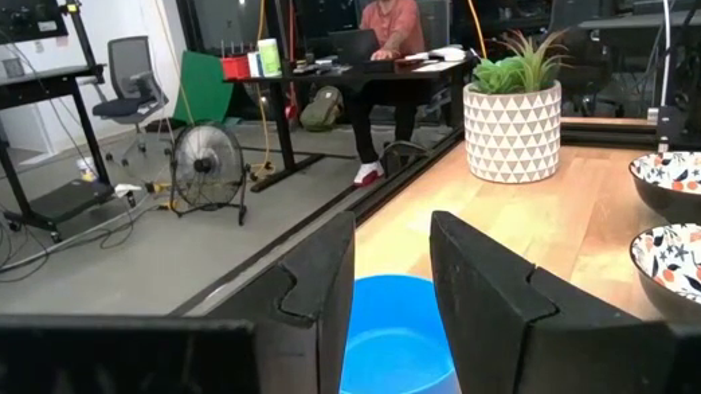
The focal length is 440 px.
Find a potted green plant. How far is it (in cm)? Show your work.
Location: (510, 97)
Endpoints: (463, 107), (560, 107)
Span in the image = 560 − 463 = 97 px
Physical span ≈ 12.7 cm
Distance = focal length × physical span / span in the image = 440 × 12.7 / 97 = 57.6 cm
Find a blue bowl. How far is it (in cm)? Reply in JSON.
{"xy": [398, 362], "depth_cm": 32.8}
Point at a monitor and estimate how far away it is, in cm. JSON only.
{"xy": [7, 12], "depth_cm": 259.0}
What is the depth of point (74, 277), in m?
2.134
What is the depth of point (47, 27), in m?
2.780
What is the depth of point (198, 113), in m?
3.525
